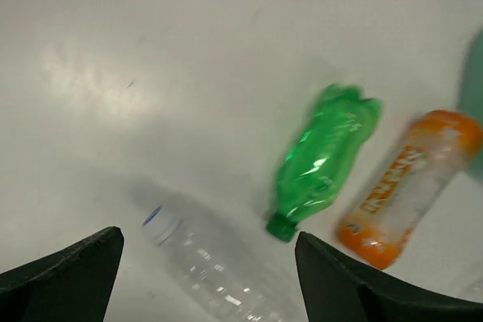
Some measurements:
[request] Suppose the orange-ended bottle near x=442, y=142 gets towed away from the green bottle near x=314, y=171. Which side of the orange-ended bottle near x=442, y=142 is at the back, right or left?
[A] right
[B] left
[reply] [B]
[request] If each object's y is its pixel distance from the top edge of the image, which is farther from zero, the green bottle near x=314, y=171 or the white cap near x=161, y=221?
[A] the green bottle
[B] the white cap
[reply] [B]
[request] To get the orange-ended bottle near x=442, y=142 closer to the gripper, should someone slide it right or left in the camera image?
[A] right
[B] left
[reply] [B]
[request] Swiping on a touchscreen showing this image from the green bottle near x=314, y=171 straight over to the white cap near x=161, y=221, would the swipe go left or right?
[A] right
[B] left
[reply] [B]
